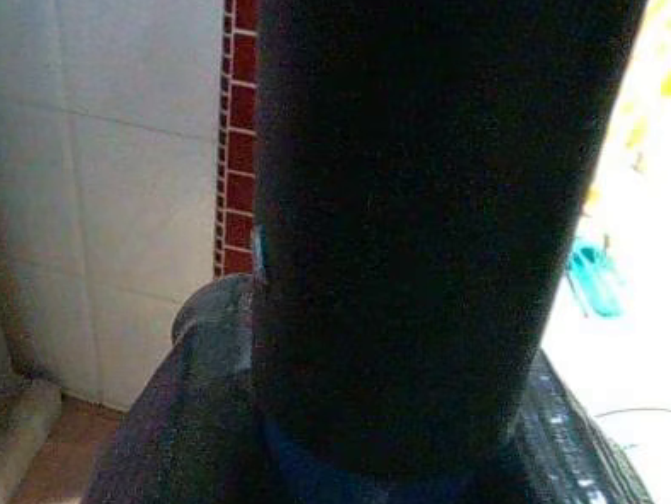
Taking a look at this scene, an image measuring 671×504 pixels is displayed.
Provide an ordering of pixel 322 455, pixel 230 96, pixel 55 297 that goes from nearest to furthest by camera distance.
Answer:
pixel 322 455
pixel 230 96
pixel 55 297

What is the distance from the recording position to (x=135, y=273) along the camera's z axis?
0.853m

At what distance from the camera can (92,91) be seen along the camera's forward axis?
28.45 inches

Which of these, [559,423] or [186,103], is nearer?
[559,423]

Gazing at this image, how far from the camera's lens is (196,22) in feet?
2.132

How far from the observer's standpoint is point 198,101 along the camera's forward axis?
27.38 inches

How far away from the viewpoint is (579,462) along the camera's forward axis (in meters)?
0.063

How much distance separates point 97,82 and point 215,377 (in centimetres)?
71.6

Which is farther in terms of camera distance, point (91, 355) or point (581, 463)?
point (91, 355)

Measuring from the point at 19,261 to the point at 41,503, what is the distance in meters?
0.321

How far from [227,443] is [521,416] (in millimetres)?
28

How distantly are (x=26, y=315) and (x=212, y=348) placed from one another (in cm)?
97.3

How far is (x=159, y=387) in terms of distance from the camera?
0.068m

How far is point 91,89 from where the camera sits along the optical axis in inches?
28.43

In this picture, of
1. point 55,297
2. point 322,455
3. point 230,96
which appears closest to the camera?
point 322,455

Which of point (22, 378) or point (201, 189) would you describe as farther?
point (22, 378)

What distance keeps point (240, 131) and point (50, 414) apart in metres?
0.534

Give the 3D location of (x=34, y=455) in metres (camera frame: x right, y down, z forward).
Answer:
(-0.416, 0.282, 0.932)

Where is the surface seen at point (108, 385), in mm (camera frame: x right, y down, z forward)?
(-331, 195, 994)

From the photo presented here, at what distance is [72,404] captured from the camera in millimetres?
1014

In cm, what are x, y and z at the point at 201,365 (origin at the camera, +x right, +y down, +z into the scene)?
(-1.3, 1.1, 6.8)

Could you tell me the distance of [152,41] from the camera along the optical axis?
2.208ft
